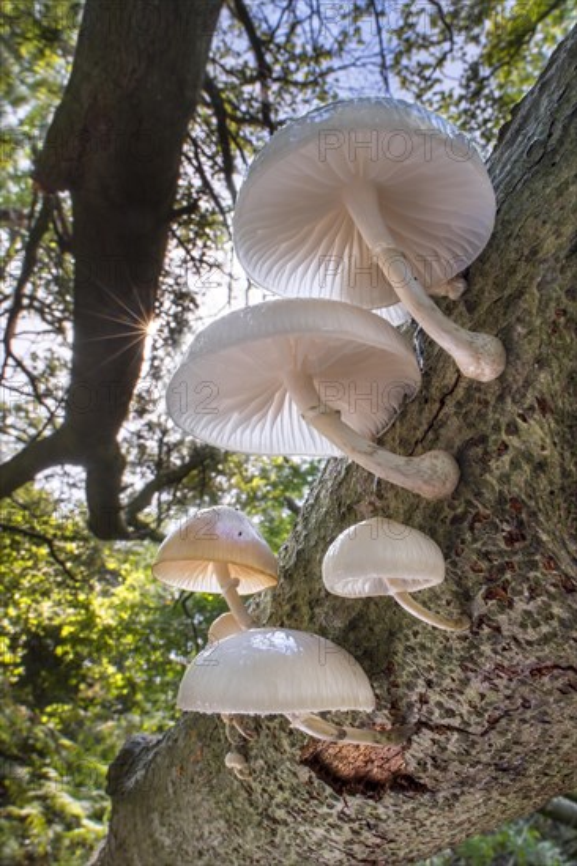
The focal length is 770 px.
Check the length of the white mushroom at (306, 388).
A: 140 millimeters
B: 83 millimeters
B
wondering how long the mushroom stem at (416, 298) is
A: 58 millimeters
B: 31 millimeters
A
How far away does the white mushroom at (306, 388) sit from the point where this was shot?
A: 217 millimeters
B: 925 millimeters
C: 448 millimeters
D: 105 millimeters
A
